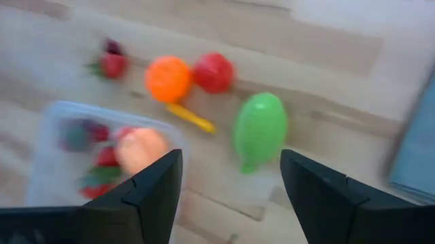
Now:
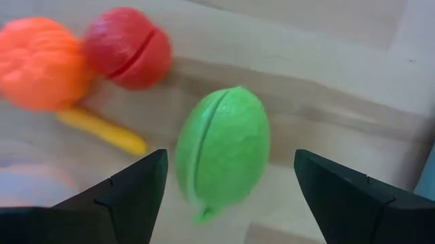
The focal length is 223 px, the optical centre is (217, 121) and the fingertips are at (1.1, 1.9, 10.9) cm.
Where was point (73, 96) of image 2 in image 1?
[180, 95]
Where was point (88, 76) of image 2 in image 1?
[188, 86]
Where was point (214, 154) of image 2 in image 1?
[251, 132]
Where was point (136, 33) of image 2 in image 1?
[218, 65]
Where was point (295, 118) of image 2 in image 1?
[308, 118]
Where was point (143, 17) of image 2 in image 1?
[222, 57]
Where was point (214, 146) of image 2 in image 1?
[251, 127]
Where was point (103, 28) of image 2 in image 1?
[202, 62]
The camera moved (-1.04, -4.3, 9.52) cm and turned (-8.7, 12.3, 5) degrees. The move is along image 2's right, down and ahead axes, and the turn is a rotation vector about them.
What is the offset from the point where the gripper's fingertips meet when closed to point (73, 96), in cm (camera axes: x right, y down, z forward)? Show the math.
Same point in image 1: (180, 95)
Lens distortion: small
With the camera's turn undone = (180, 95) rotated by (8.7, -12.3, -5) degrees = (122, 63)
Shift in x = 122 − 73 = 49 px
Pixels from centre = 122 − 217 = -95 px
Depth = (focal length × move right − pixels from centre × move ahead) / shift = (223 × (-1.04) − (-95) × 9.52) / 49 = (-231.92 − (-904.4)) / 49 = 672.48 / 49 = 13.7 cm
Right of the camera ≈ -9.0 cm
Down from the camera ≈ -1.5 cm
From the fingertips = (right, down, depth) − fingertips = (-9.0, -1.5, 13.7) − (1.1, 1.9, 10.9) = (-10.1, -3.4, 2.8) cm
Between the fingers? no
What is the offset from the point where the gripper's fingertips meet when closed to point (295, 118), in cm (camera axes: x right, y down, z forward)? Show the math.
Same point in image 1: (308, 118)
Lens distortion: small
With the camera's turn undone = (308, 118) rotated by (8.7, -12.3, -5) degrees = (255, 79)
Shift in x = 255 − 295 = -40 px
Pixels from centre = 255 − 217 = 38 px
Depth = (focal length × move right − pixels from centre × move ahead) / shift = (223 × (-1.04) − 38 × 9.52) / (-40) = (-231.92 − 361.76) / (-40) = -593.68 / (-40) = 14.8 cm
Right of the camera = (x − centre x) × depth / focal length = (295 − 217) × 14.8 / 223 = 5.2 cm
Down from the camera = (y − centre y) × depth / focal length = (118 − 121) × 14.8 / 223 = -0.2 cm
From the fingertips = (right, down, depth) − fingertips = (5.2, -0.2, 14.8) − (1.1, 1.9, 10.9) = (4.1, -2.1, 3.9) cm
Between the fingers? no
